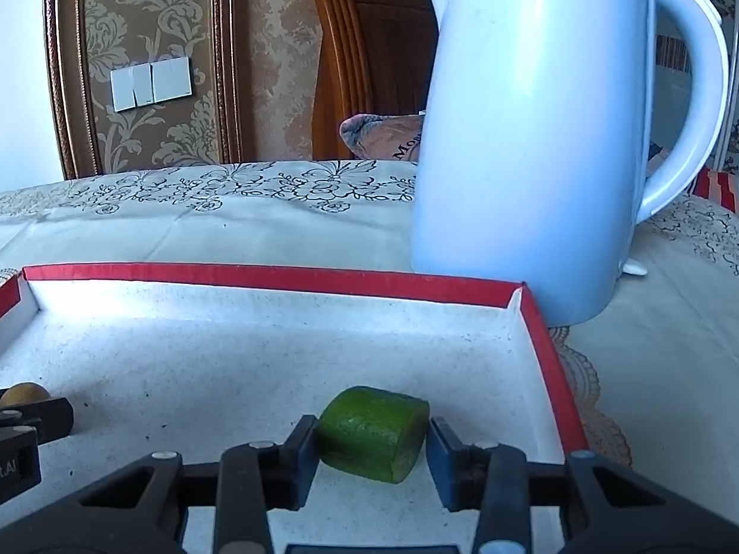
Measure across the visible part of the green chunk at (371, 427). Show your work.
Actual size ≈ 2.8 cm
Endpoints: (360, 475), (381, 390)
Size in the image = √((381 - 360)² + (475 - 390)²) = 88 px
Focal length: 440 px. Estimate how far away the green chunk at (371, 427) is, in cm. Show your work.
Distance from the camera = focal length × actual size / size in the image = 440 × 2.8 / 88 = 14.0 cm
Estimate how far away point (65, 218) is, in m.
0.385
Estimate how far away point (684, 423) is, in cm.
18.4
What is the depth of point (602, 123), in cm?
19.9
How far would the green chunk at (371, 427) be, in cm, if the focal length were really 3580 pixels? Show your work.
Distance from the camera = focal length × actual size / size in the image = 3580 × 2.8 / 88 = 113.9 cm
